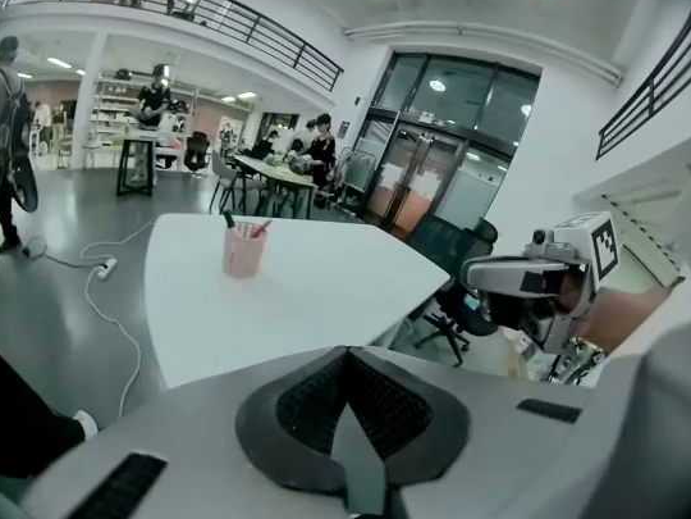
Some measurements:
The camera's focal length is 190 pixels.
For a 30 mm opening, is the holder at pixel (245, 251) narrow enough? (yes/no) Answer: no
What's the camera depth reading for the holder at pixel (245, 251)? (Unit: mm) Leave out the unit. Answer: 368
